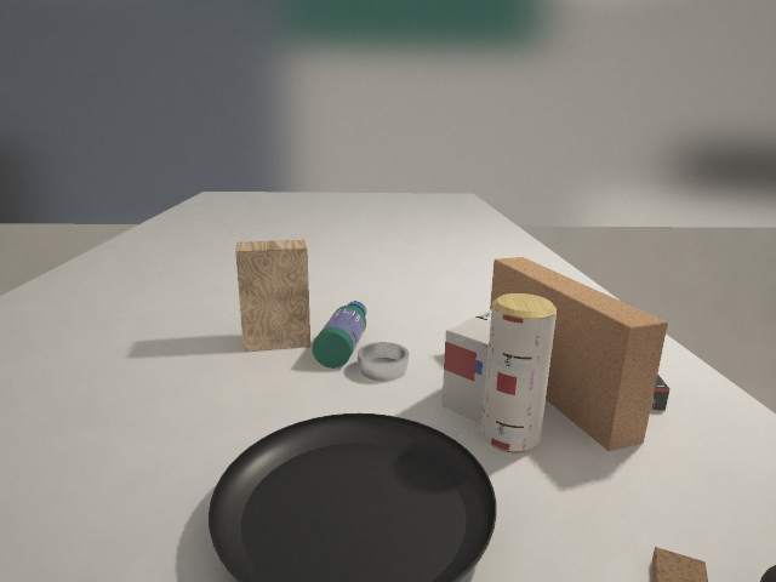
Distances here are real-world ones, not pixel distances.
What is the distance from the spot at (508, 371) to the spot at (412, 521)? 14.3 cm
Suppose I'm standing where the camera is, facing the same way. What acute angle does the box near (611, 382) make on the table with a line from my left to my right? 71°
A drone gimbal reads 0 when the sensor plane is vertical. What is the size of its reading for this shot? 19°
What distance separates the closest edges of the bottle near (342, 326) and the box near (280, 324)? 1.8 cm
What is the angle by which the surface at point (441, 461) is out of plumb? 62°
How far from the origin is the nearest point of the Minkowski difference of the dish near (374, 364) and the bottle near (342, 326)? 0.7 cm
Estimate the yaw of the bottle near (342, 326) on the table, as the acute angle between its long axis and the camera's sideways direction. 80°
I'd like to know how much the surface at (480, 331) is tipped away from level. 0°
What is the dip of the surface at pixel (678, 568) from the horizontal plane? 0°
